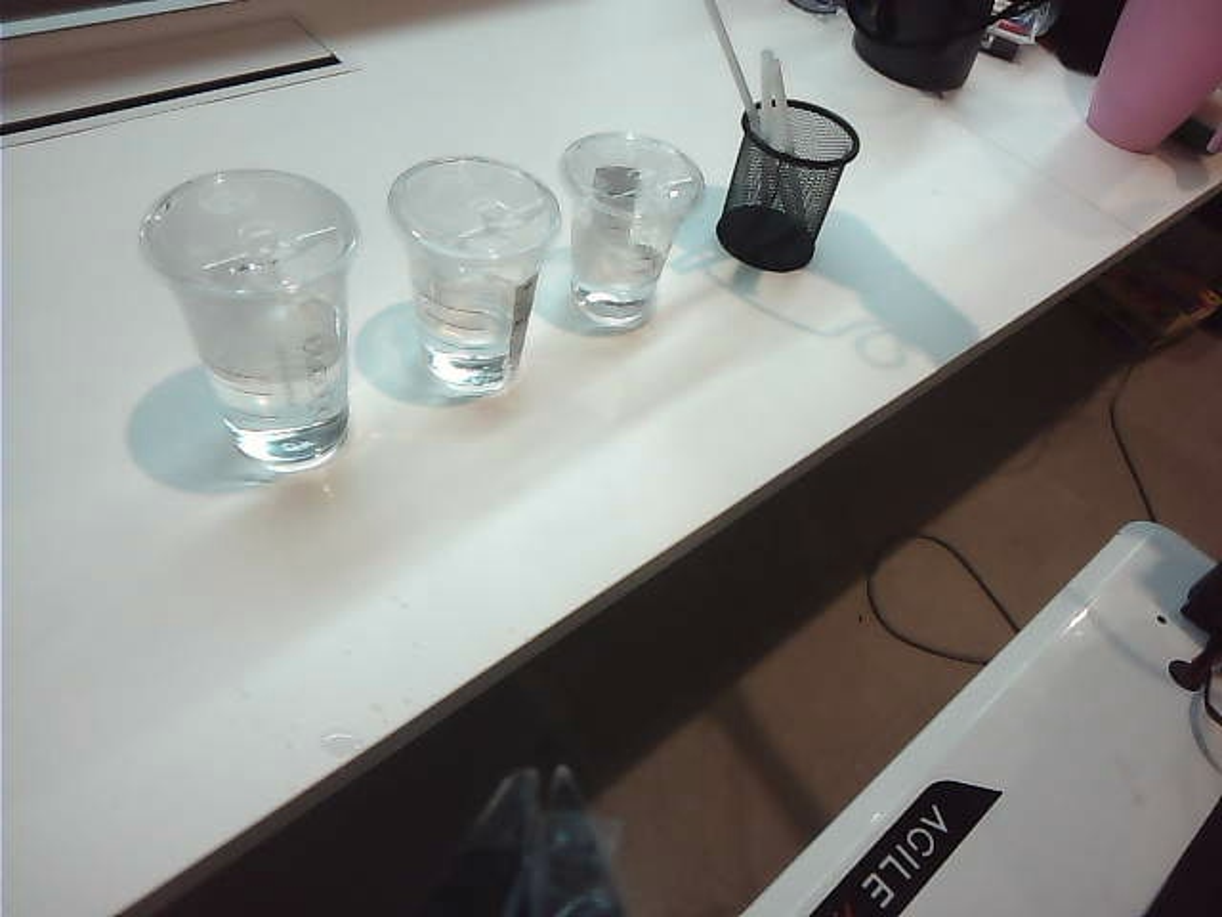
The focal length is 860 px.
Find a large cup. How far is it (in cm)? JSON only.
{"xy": [258, 316], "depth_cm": 40.5}
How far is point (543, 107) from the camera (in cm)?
80.6
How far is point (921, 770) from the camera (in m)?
0.464
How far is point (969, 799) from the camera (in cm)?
45.5
